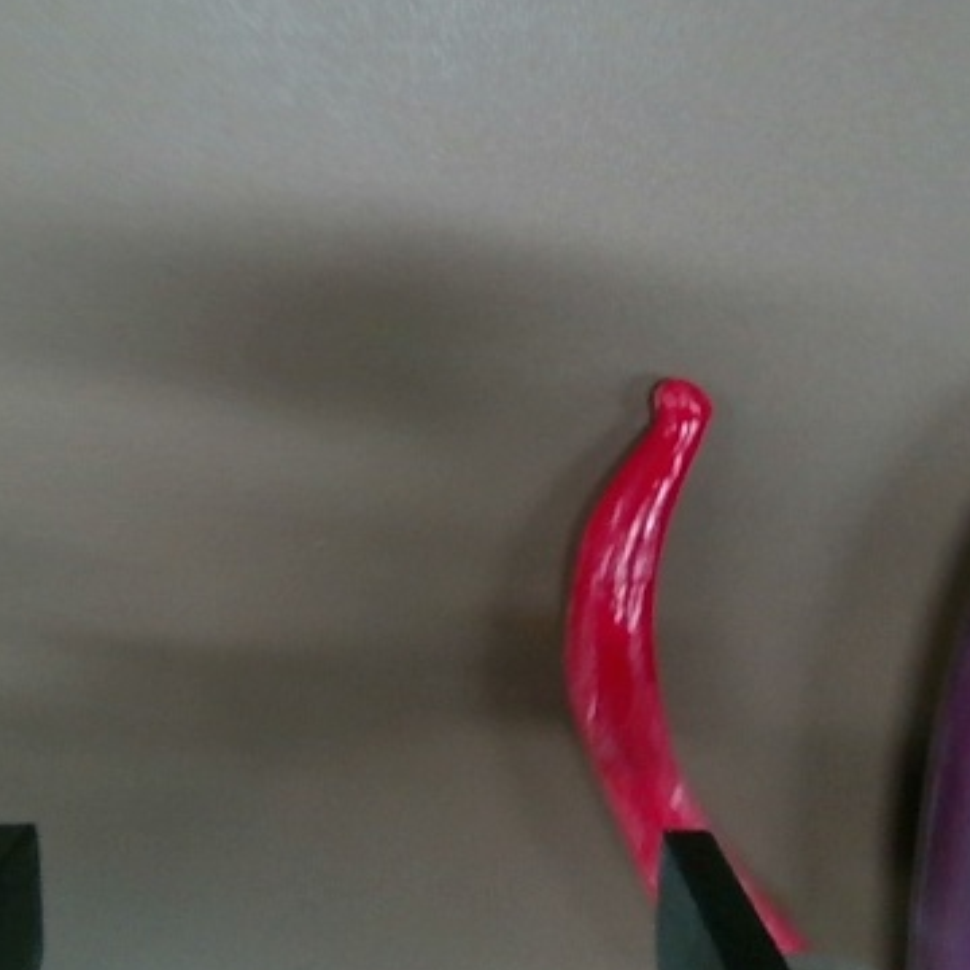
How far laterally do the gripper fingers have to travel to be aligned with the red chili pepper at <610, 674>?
5.3 centimetres to the right.
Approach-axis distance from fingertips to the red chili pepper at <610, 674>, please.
6.8 centimetres.
